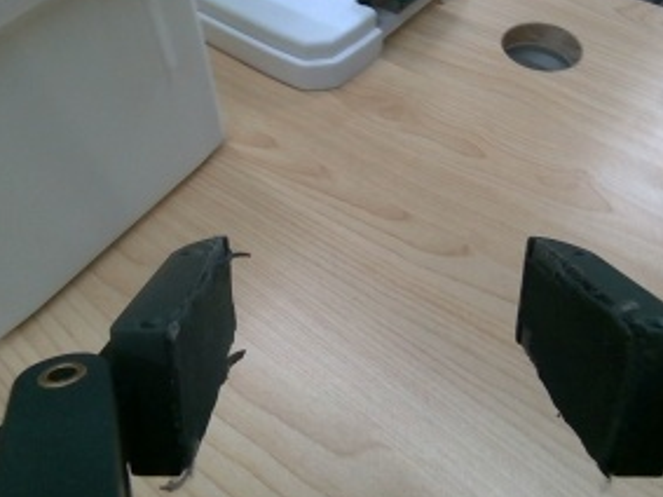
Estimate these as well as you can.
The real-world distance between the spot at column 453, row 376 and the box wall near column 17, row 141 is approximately 0.18 m.
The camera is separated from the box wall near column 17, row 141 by 0.17 m.
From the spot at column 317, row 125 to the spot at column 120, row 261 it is 0.13 m.
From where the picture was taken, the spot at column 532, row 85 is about 0.29 m away.
